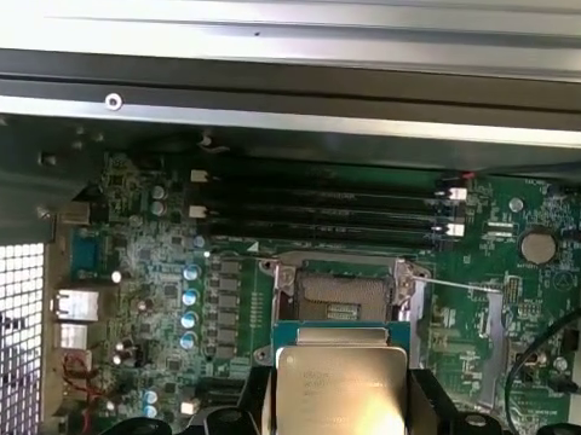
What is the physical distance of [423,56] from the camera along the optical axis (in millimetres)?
306

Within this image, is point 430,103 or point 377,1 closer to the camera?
point 430,103

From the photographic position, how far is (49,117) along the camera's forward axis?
146 mm

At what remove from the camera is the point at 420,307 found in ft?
0.880

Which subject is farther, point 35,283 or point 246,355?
point 246,355

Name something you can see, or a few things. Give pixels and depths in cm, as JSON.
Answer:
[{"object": "socket", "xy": [339, 296], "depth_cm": 28.4}, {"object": "cpu", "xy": [339, 402], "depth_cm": 13.7}, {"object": "round coin battery", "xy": [539, 247], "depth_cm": 27.7}]

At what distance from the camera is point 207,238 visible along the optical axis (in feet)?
0.951

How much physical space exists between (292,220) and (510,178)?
5.25 inches

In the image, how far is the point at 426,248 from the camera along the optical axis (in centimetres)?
28.1

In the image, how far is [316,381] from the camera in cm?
13.9

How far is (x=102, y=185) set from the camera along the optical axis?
0.295 m

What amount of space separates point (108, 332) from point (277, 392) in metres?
0.188

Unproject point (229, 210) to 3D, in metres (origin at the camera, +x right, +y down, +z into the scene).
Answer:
(-0.036, -0.004, 0.286)

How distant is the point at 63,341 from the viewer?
266 mm

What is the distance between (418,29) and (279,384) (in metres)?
0.253

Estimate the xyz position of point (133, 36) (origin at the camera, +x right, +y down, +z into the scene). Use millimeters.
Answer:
(-101, -117, 317)

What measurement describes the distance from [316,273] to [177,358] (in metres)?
0.101

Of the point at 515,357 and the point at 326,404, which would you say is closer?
the point at 326,404
